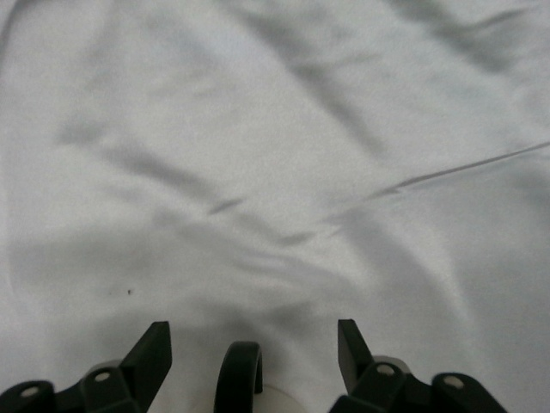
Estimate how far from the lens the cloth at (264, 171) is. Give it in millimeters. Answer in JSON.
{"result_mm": 200}
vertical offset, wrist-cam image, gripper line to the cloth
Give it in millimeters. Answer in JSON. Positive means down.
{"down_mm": -77}
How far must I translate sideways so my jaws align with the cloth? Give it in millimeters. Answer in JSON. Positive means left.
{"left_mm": -4}
